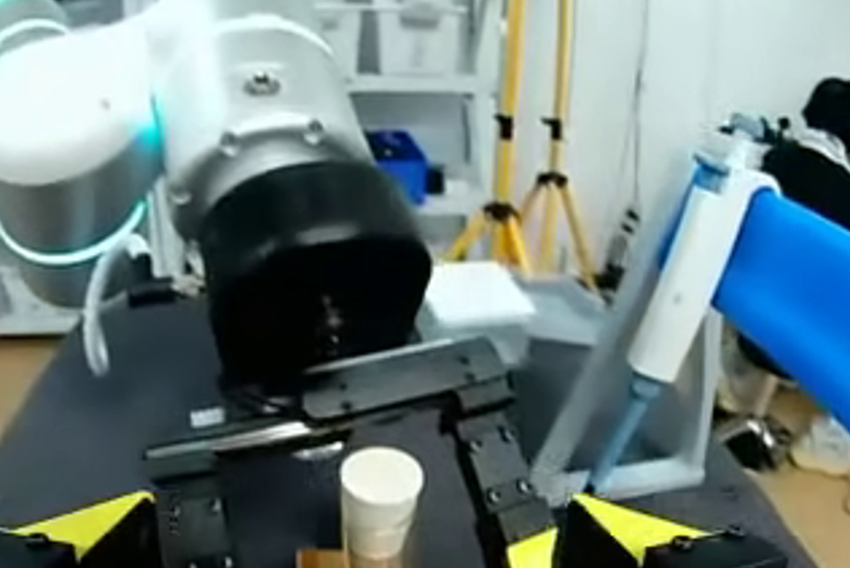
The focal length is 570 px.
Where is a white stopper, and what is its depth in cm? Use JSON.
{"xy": [380, 480], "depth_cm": 14.4}
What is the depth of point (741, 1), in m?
2.057
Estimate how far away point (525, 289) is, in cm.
69.5
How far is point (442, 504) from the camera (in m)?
0.414
